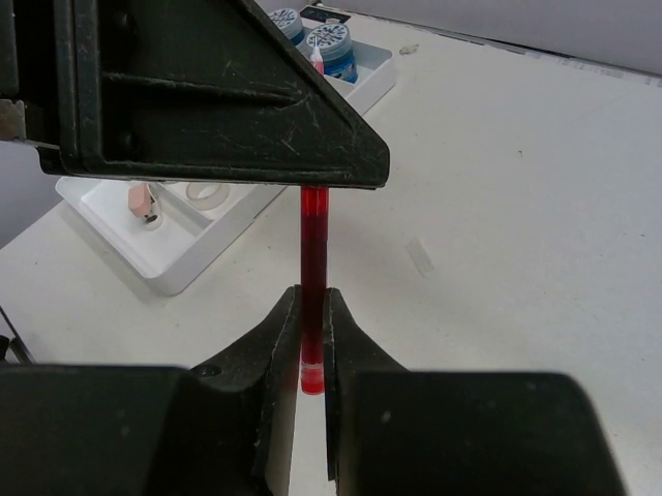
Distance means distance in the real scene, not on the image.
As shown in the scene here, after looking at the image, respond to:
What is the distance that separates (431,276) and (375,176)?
302 mm

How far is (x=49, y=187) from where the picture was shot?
0.617m

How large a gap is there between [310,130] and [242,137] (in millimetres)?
19

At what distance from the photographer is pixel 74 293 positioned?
0.494 metres

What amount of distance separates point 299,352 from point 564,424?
11.7 centimetres

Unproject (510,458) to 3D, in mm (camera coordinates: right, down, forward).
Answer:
(14, 16, 30)

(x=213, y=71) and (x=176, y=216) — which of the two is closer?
(x=213, y=71)

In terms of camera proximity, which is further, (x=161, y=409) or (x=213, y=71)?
(x=213, y=71)

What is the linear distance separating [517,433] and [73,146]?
0.108 metres

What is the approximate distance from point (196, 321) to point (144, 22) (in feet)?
1.212

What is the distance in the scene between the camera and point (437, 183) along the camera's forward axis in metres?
0.468

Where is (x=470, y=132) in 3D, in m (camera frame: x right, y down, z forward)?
(0.172, -0.150, 0.499)

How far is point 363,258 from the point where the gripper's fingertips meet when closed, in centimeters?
28.8

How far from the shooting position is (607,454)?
3.1 cm

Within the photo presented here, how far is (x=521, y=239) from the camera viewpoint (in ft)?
1.335

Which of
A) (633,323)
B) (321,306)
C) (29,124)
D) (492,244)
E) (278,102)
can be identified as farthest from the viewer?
(492,244)

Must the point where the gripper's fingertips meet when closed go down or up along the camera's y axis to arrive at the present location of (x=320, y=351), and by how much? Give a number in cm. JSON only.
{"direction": "down", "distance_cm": 1.9}

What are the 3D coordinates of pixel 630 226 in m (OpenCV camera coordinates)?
(0.291, -0.027, 0.390)

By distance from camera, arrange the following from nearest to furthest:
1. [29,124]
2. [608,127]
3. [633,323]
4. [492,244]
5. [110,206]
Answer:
[29,124]
[633,323]
[492,244]
[608,127]
[110,206]

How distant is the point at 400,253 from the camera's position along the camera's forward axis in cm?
42.8

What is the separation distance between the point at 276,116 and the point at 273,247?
0.358m

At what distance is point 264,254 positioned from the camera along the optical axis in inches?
18.29

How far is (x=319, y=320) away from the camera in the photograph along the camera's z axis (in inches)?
5.73

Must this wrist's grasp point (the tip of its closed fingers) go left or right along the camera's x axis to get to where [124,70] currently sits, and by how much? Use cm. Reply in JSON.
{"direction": "left", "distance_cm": 4.6}

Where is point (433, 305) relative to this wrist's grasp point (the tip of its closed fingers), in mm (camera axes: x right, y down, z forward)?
(105, 33, 240)

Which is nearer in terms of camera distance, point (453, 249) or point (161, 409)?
point (161, 409)

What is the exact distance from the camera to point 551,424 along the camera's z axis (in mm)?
32
